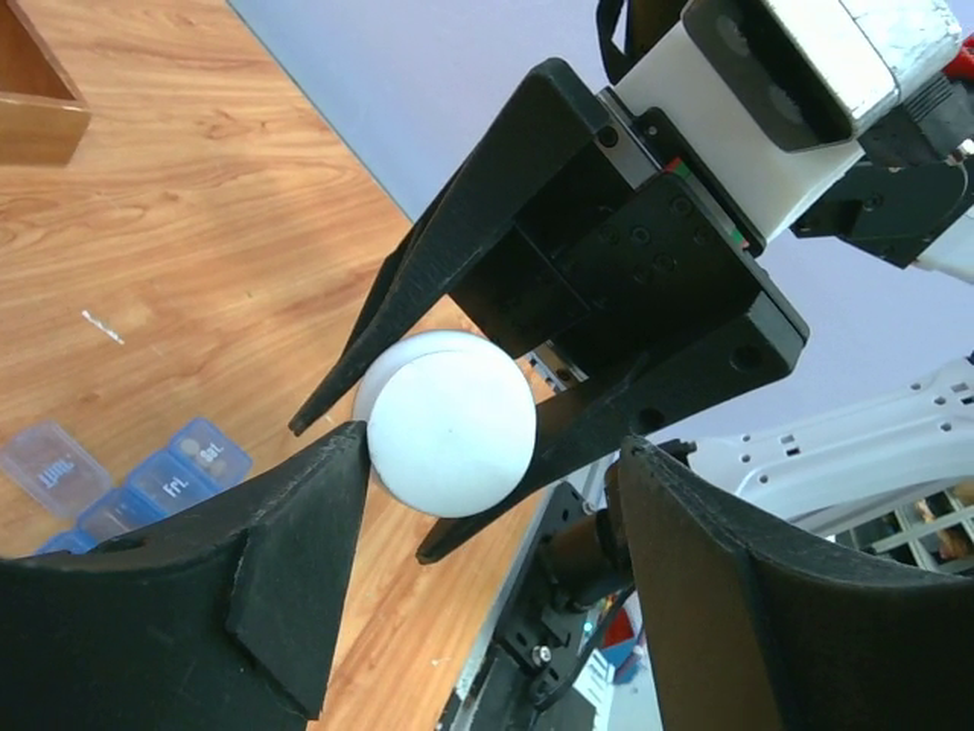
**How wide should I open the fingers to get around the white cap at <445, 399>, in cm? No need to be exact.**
4 cm

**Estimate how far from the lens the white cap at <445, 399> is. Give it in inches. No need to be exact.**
5 in

